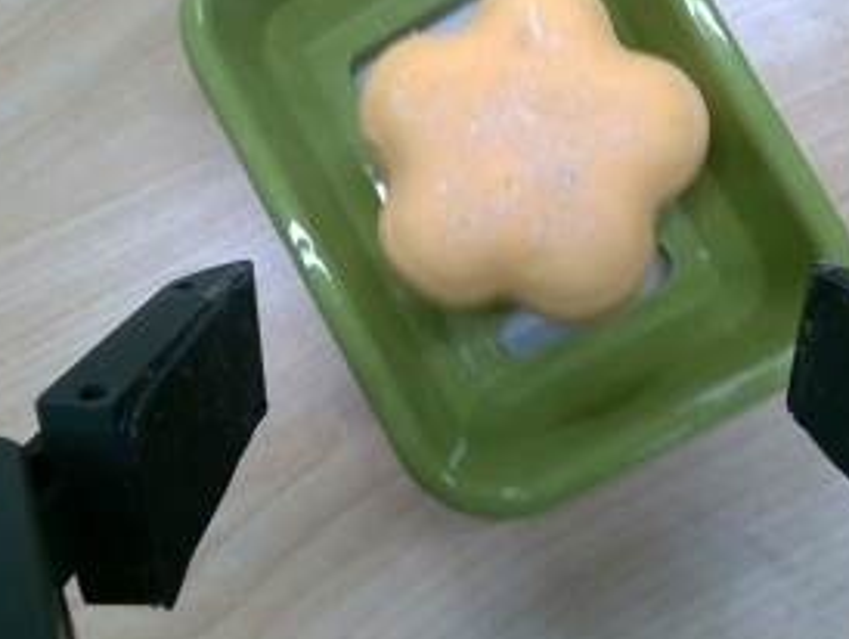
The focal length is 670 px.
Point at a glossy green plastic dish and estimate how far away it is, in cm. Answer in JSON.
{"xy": [509, 429], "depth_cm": 14.7}
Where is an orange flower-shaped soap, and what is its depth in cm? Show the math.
Pixel: (534, 125)
Edge pixels: (372, 74), (655, 215)
Apparent size = sqrt((655 - 372)^2 + (215 - 74)^2) = 316 px
Physical size ≈ 6.1 cm
Distance = focal length * physical size / apparent size = 670 * 6.1 / 316 = 12.9 cm
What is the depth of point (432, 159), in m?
0.129
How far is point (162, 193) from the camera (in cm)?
17.0
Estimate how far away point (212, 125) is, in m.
0.168
